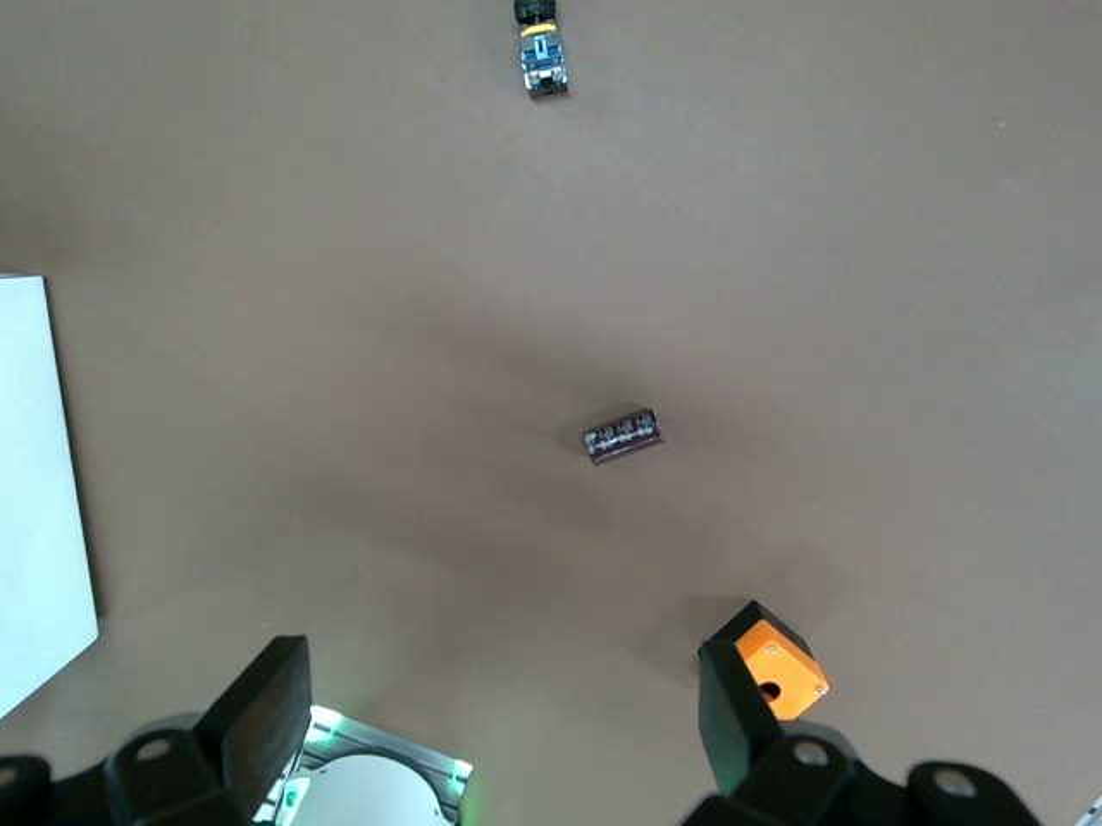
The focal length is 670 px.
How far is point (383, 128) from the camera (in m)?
0.515
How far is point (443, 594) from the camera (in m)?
0.627
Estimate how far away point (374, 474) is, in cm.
59.7
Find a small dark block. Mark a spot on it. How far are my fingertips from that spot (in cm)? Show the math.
Where the fingertips would meet: pixel (511, 658), depth ~ 16.4 cm
Small dark block: pixel (632, 431), depth ~ 54.8 cm
Ahead = object depth - fingertip depth = 54.8 - 16.4 = 38.4 cm
Right of the fingertips ~ 7.4 cm
Down from the fingertips ~ -4.7 cm
Total distance = sqrt(ahead**2 + right**2 + down**2) = sqrt(38.4**2 + 7.4**2 + (-4.7)**2) = 39.4 cm
